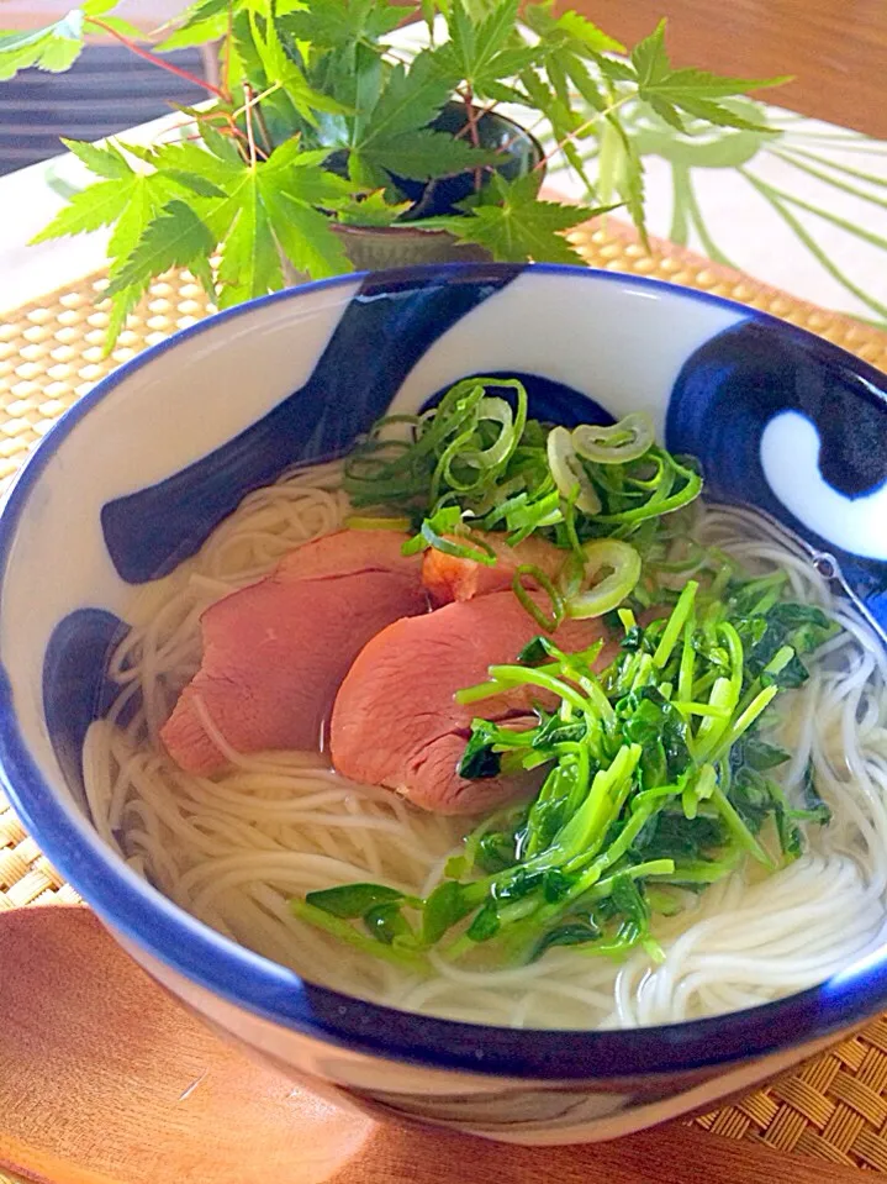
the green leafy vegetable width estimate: 0.052 meters.
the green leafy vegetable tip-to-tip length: 0.099 meters.
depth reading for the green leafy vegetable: 0.288 meters.
